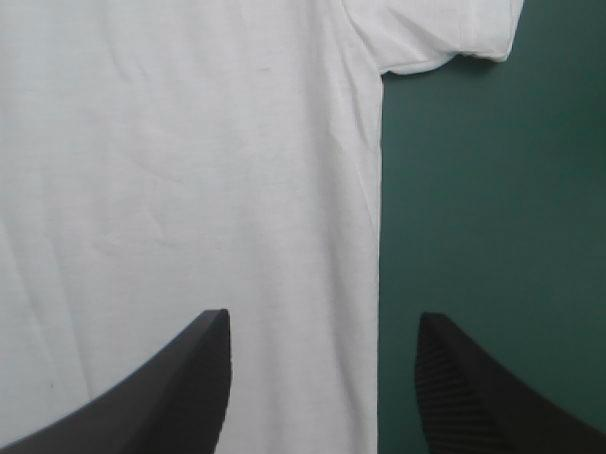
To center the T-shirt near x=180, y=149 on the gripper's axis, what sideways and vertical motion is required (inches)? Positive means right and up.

[-2.7, 0.8]

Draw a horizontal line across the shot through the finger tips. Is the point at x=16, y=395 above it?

no

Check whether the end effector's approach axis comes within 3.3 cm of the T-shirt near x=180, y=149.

no

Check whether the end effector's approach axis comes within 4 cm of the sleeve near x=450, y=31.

no

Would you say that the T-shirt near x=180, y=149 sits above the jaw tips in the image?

yes

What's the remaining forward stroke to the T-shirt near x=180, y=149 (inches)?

5.0

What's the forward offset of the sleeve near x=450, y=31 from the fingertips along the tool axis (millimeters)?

150

